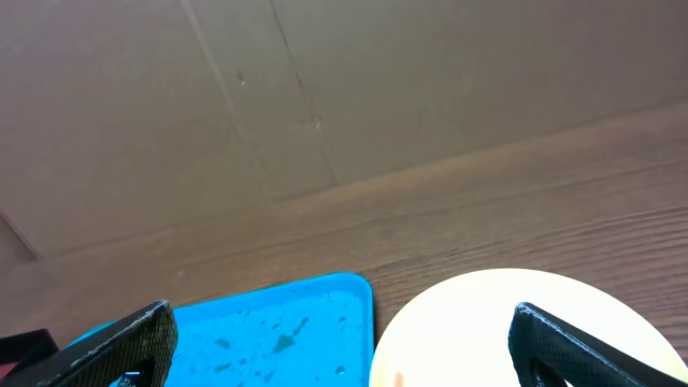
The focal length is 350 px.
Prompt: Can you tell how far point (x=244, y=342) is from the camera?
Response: Point (x=244, y=342) appears at a camera distance of 366 mm.

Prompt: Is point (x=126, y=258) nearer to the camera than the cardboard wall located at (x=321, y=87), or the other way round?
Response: Between the cardboard wall located at (x=321, y=87) and point (x=126, y=258), the one more in the foreground is the cardboard wall located at (x=321, y=87).

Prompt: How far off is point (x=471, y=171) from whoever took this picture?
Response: The distance from the camera to point (x=471, y=171) is 541 mm.

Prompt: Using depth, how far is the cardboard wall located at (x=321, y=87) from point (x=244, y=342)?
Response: Between the cardboard wall located at (x=321, y=87) and point (x=244, y=342), the distance is 409 mm.

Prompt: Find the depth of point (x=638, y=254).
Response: From the lens, point (x=638, y=254) is about 305 mm away.

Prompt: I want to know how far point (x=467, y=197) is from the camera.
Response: The photo places point (x=467, y=197) at a depth of 479 mm.

